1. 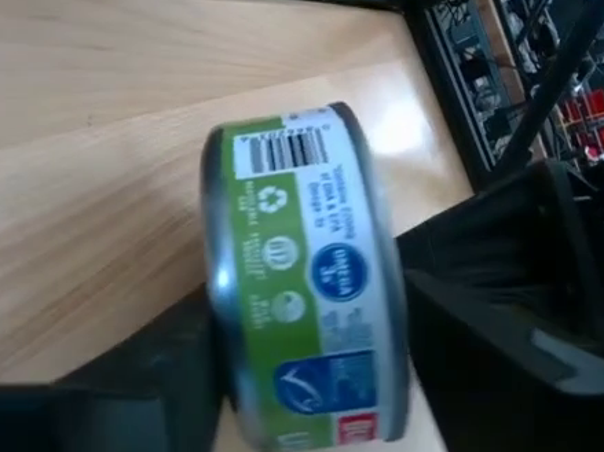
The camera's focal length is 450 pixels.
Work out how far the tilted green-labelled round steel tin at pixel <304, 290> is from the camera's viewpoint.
8.4 centimetres from the camera.
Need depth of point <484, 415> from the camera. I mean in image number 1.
7.4 centimetres from the camera.
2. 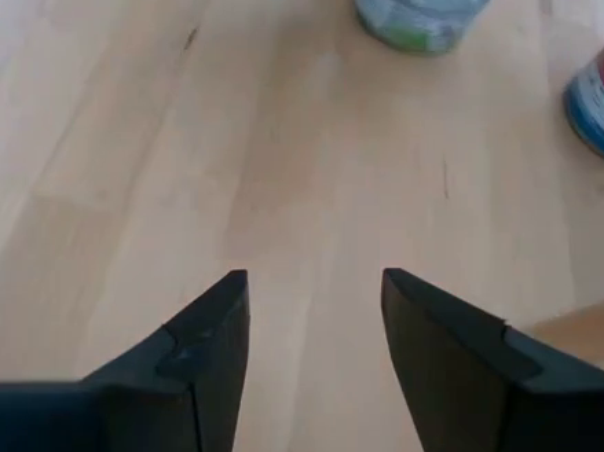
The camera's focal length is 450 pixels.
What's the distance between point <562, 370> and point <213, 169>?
Straight line: 20.0 centimetres.
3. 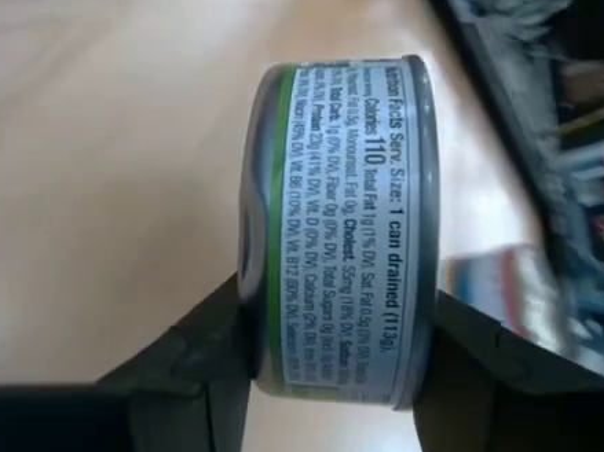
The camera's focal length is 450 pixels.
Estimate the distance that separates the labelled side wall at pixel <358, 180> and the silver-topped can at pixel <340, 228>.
About 0.9 centimetres, straight-line.
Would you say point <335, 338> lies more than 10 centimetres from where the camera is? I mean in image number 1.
no
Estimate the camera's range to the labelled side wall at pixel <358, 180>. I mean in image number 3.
The camera is 8.0 centimetres from the labelled side wall at pixel <358, 180>.
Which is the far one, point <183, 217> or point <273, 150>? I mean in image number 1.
The farther one is point <183, 217>.
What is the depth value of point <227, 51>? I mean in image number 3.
I'd say 18.4 centimetres.
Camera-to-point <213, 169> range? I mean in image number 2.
Looks like 23.8 centimetres.
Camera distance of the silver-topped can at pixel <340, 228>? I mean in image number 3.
I'd say 7.9 centimetres.
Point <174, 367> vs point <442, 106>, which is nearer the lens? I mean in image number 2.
Going with point <174, 367>.
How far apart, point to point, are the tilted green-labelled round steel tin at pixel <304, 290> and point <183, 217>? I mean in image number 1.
My estimate is 6.6 centimetres.
